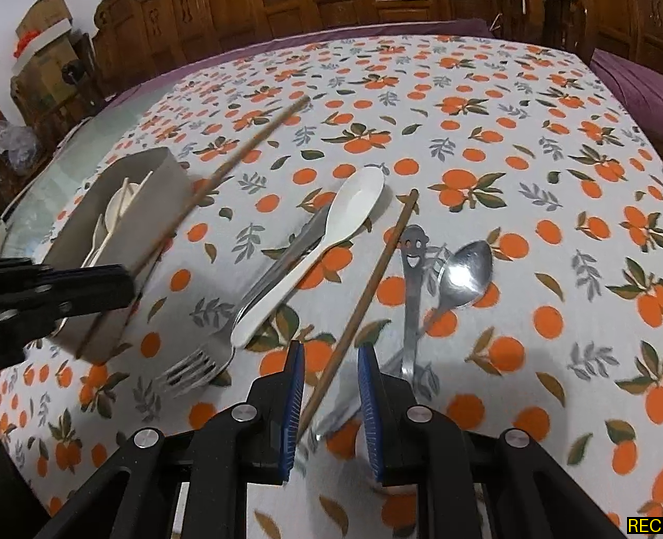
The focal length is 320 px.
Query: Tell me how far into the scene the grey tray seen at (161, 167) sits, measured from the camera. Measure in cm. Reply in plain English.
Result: I'd say 25cm.
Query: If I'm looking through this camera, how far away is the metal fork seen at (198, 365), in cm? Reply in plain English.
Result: I'd estimate 19cm.
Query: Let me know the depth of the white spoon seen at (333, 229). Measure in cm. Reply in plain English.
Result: Roughly 22cm.
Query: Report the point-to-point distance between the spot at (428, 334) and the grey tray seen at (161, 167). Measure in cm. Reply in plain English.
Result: I get 25cm.
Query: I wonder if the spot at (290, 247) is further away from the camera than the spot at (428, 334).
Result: yes
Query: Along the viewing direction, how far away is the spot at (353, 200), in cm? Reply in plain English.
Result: That's 22cm.
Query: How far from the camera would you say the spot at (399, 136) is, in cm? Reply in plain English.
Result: Depth: 28cm.
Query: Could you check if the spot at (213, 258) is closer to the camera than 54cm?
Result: yes
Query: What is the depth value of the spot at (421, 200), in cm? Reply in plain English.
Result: About 23cm.
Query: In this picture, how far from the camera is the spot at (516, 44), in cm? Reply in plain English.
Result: 40cm, roughly.
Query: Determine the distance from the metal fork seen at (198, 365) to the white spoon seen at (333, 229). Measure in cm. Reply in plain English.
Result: About 13cm apart.
